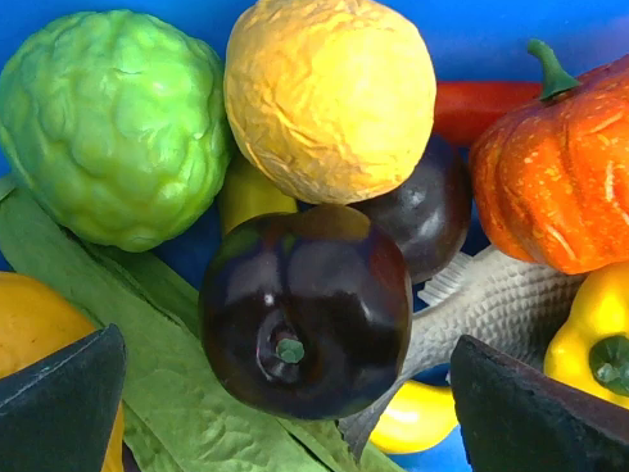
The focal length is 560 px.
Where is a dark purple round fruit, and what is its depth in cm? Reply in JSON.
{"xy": [307, 285], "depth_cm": 13.9}
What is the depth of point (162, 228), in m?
0.165
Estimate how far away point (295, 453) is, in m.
0.179
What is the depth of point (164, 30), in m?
0.158
